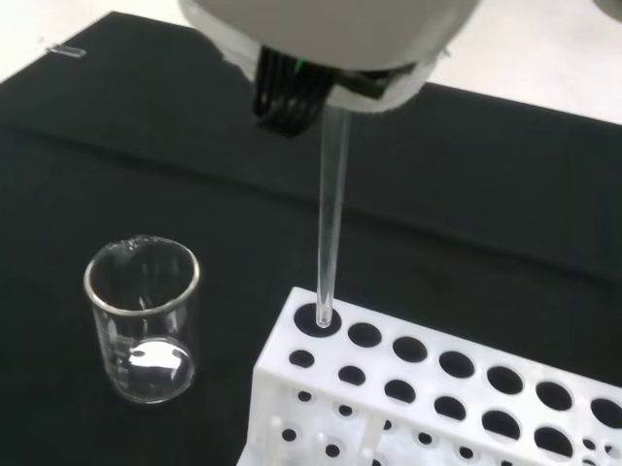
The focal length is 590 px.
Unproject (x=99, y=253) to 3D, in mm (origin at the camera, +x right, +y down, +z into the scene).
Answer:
(-137, 13, 380)

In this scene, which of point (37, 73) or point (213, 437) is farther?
point (37, 73)

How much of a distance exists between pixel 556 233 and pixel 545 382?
28.6 cm

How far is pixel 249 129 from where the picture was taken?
27.10 inches

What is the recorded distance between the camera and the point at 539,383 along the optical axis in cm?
35.7

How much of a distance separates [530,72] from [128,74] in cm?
56.8

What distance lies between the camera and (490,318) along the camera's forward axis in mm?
507

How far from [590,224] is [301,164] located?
0.31 meters

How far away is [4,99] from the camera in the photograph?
2.212 ft

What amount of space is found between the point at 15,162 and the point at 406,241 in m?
0.39

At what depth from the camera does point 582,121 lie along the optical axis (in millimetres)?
795

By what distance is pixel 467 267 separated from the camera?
55.3 centimetres

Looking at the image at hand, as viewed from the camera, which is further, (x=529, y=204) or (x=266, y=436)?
(x=529, y=204)

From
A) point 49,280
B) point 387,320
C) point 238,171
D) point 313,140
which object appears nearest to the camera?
point 387,320

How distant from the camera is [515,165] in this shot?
0.69 m

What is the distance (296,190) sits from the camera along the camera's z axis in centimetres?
61.1

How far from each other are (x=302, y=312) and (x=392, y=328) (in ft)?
0.19

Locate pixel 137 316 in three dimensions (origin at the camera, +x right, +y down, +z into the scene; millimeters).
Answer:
(-102, 48, 343)

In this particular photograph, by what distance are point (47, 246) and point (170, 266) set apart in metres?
0.17

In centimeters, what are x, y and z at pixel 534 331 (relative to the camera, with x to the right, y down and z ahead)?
(18.4, 8.2, 50.2)

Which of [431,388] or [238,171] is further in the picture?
[238,171]

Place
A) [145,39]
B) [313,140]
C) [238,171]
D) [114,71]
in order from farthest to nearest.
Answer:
1. [145,39]
2. [114,71]
3. [313,140]
4. [238,171]

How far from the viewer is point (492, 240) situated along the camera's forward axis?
58.7 centimetres
